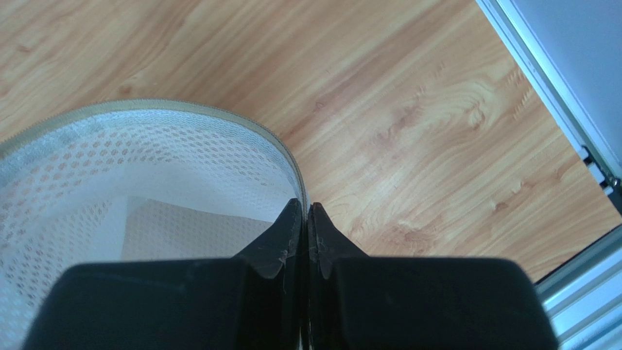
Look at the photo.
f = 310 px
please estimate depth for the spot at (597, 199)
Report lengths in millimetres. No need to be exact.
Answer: 278
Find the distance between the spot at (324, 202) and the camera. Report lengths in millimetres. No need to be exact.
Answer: 276
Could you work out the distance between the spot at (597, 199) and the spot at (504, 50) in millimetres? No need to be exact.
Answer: 160
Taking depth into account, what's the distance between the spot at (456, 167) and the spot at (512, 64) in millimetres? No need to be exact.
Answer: 95
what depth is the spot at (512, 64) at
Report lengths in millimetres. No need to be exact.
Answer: 256
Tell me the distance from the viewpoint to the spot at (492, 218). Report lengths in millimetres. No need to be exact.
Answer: 281
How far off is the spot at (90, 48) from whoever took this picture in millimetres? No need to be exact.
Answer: 249
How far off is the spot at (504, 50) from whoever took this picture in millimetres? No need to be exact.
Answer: 254
